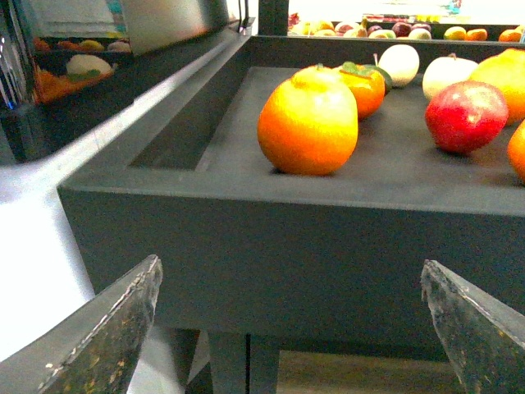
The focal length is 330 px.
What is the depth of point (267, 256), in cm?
17.5
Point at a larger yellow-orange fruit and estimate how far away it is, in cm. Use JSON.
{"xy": [307, 126], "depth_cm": 24.9}
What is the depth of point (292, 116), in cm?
25.2
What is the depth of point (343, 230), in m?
0.165
